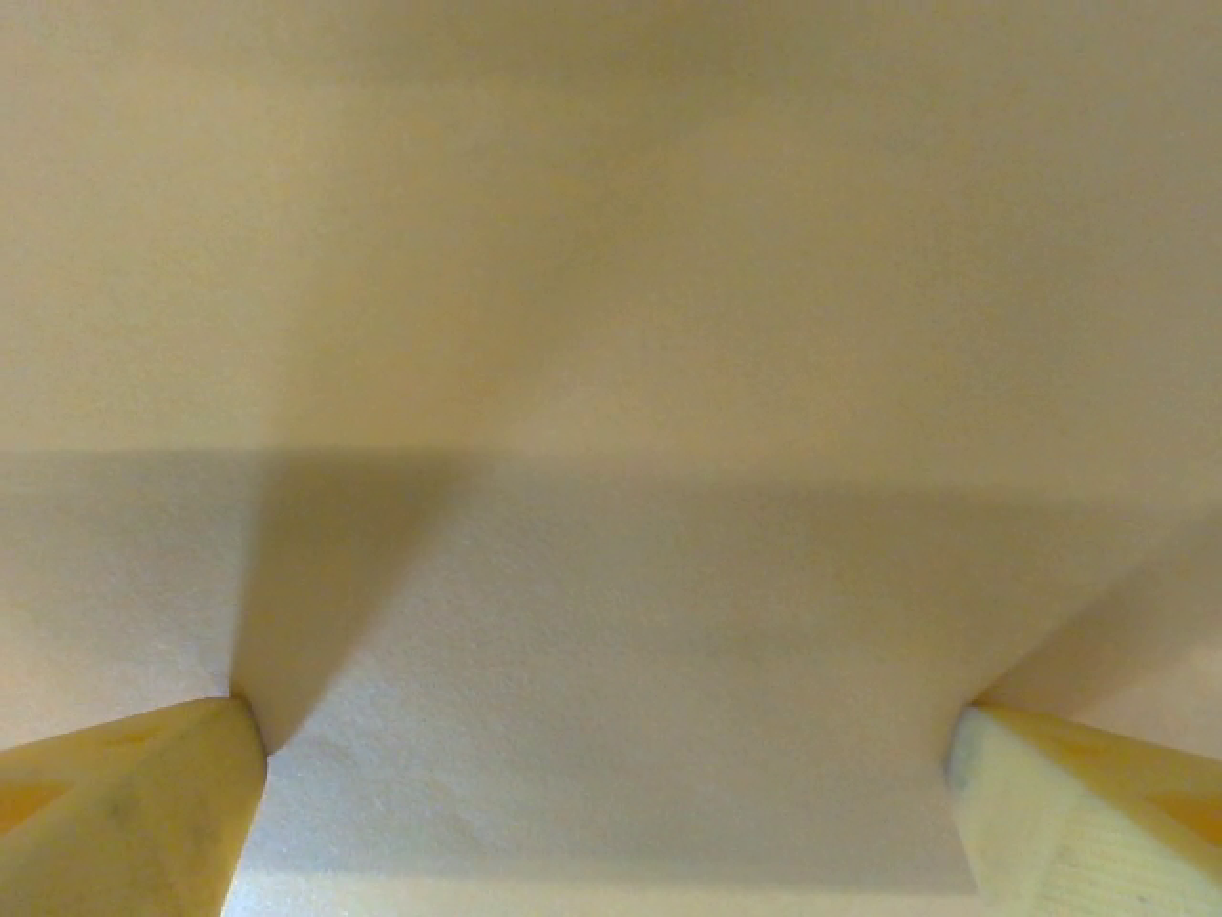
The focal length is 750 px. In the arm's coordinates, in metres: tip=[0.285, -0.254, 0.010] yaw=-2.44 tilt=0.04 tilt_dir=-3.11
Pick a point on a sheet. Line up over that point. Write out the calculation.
Sheet: at (611, 287)
Where the gripper would land: (604, 739)
Error right in the image ≈ 0.001 m
Error up in the image ≈ 0.057 m
Image right, in the arm's axes = (cos(yaw), sin(yaw)) = (cos(-2.44), sin(-2.44)) = (-0.764, -0.645)
Image up, in the arm's axes = (-sin(yaw), cos(yaw)) = (0.645, -0.764)
Move = error right × image right + error up × image up = 0.001 × (-0.764, -0.645) + 0.057 × (0.645, -0.764) = (0.036, -0.044) m
Target = tip + move = (0.285, -0.254) + (0.036, -0.044) = (0.321, -0.298) m
Length of the move = √(0.036² + (-0.044)²) = 0.057 m
Lined up before moving (within 0.02 m)? 0.057 ≥ 0.02, so no
